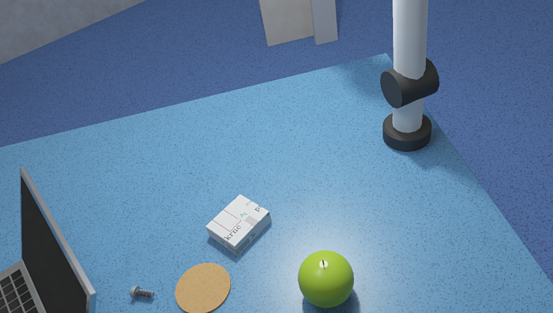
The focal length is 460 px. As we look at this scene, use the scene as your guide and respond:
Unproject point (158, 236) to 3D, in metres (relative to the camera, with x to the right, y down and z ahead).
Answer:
(-0.209, 0.141, 0.810)

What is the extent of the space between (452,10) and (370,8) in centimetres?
43.5

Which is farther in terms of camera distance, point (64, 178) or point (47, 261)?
point (64, 178)

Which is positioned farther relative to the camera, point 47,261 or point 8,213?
point 8,213

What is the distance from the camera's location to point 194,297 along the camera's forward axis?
2.320 feet

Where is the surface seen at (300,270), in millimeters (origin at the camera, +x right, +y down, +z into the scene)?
(34, 162, 651)

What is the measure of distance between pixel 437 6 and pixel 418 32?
1.957 metres

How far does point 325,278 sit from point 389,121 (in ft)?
1.232

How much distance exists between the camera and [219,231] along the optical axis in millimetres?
761

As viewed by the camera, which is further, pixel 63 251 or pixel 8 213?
pixel 8 213

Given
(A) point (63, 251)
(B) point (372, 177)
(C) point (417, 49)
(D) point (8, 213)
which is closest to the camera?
(A) point (63, 251)

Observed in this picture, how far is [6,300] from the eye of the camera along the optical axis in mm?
747

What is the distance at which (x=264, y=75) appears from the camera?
2.247m

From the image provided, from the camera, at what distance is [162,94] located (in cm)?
226.4

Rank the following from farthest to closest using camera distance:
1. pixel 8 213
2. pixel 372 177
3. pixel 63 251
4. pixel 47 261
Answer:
pixel 8 213
pixel 372 177
pixel 47 261
pixel 63 251

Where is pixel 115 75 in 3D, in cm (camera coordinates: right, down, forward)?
(-86.3, -43.6, 246.9)

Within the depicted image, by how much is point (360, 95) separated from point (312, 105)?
10.6 centimetres

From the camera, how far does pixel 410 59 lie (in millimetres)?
742

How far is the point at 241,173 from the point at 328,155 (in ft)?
0.565

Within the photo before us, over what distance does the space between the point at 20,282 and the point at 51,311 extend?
0.131m

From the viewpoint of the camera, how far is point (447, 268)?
26.76 inches

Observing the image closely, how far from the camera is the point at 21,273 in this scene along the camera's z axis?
0.782 m

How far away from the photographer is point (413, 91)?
77.1 cm
